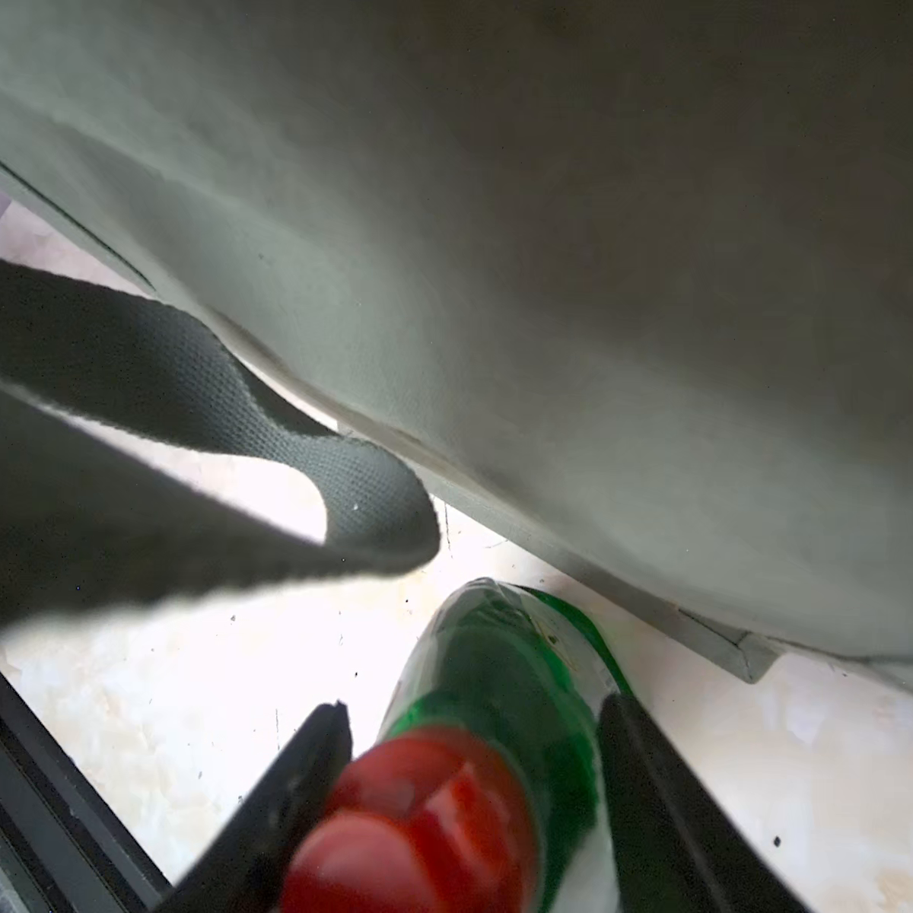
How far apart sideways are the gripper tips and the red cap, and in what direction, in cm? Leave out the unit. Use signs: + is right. -0.7
